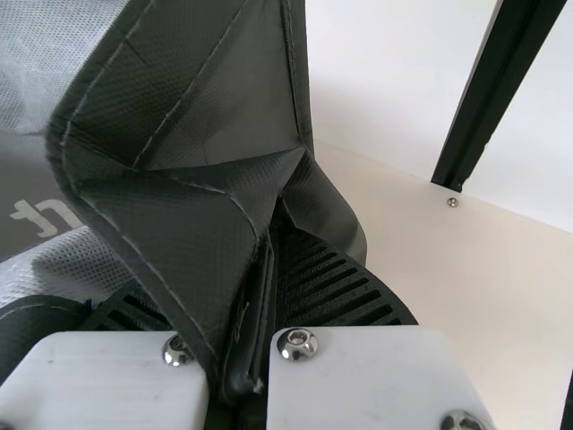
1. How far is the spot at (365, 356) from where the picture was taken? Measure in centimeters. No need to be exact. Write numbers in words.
Six centimetres.
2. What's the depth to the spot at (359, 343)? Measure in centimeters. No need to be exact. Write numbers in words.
Seven centimetres.
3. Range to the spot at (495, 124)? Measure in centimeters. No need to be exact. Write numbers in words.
Thirty-five centimetres.
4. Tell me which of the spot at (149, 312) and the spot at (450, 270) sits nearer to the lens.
The spot at (149, 312).
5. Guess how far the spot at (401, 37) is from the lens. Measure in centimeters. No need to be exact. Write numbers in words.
Thirty-three centimetres.
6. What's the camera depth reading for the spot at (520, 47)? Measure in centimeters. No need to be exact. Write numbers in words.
Twenty-eight centimetres.
